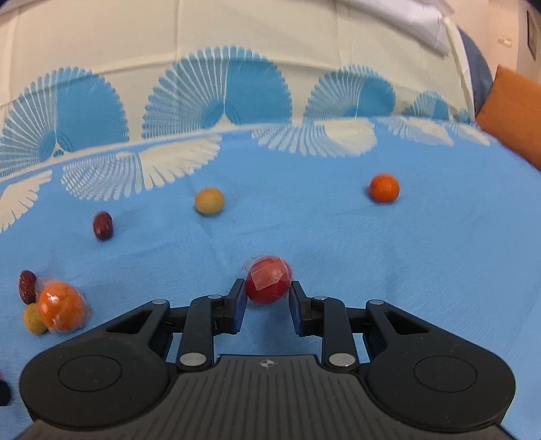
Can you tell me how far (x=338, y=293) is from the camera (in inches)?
6.70

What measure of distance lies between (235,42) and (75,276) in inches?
16.67

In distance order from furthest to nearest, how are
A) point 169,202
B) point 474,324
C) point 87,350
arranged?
1. point 169,202
2. point 474,324
3. point 87,350

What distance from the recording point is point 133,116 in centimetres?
34.6

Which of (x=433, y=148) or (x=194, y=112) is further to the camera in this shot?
(x=433, y=148)

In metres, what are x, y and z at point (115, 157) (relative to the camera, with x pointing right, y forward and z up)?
(-0.246, 0.339, 0.110)

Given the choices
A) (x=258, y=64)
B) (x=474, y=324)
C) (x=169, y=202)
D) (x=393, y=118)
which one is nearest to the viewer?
(x=474, y=324)

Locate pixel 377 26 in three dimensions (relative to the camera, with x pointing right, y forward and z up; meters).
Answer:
(0.261, 0.426, 0.485)

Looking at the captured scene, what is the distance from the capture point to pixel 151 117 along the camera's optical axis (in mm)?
361

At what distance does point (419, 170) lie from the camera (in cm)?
33.9

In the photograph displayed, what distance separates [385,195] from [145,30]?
1.445 feet

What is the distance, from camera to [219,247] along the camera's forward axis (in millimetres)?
205

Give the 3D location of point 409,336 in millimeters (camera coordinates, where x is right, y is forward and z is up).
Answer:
(42, 62, -33)

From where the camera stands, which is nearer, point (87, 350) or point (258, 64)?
point (87, 350)

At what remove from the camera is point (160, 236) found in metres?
0.21

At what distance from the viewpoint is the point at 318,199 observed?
264 millimetres

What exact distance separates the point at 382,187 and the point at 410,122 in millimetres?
410

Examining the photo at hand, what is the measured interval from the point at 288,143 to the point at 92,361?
0.38 m

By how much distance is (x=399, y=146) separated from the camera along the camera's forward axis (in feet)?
1.33

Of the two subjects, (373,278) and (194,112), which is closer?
(373,278)

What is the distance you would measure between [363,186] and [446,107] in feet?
2.13

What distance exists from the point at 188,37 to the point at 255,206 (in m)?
0.33

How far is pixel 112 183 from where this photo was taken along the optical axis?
0.29 meters
